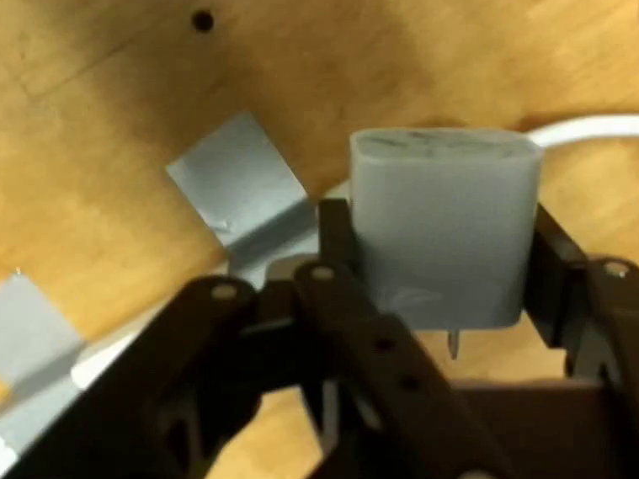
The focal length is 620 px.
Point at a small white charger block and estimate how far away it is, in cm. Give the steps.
Pixel: (444, 181)
Edges: (355, 230), (532, 230)
Size in pixels = 532 - 355 = 177 px
Physical size: about 4.1 cm
Distance from the camera = focal length * physical size / size in pixels = 620 * 4.1 / 177 = 14.4 cm
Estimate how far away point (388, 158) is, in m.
0.139
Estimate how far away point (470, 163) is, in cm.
13.8
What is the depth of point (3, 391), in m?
0.307
